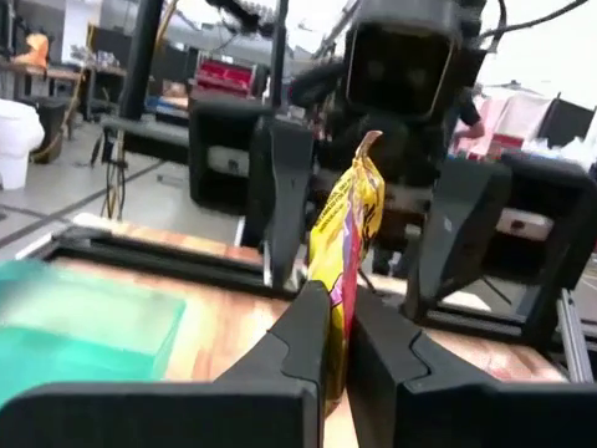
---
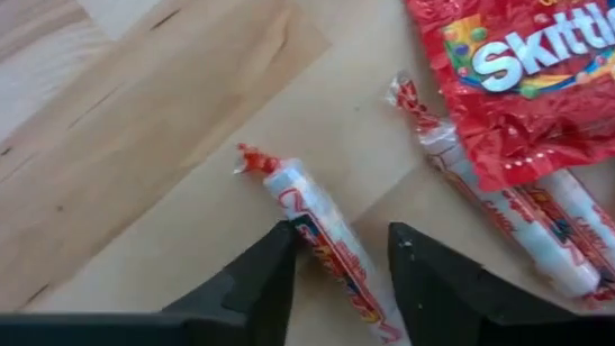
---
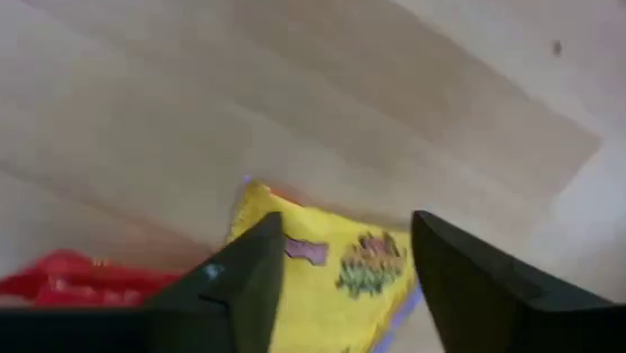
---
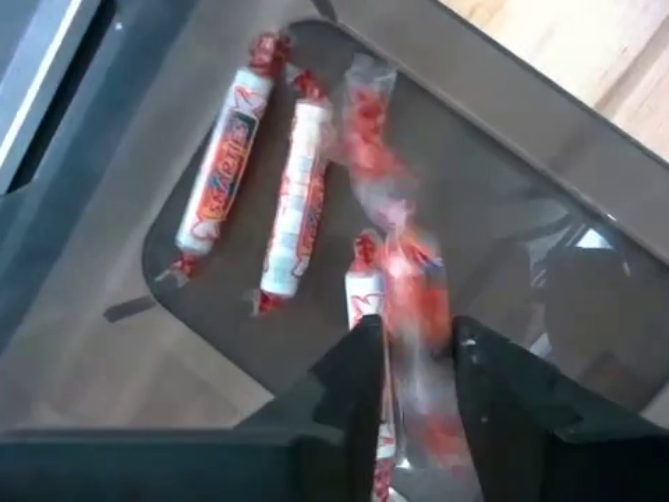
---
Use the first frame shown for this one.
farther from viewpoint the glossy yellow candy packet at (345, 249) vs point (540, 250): point (540, 250)
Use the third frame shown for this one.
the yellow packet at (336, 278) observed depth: 12.1 cm
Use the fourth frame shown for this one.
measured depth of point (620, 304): 13.5 cm
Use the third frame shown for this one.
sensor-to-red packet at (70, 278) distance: 10.4 cm
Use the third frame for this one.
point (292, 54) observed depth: 10.1 cm
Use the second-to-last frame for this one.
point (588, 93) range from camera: 10.9 cm
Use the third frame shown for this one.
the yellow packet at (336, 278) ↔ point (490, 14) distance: 9.1 cm
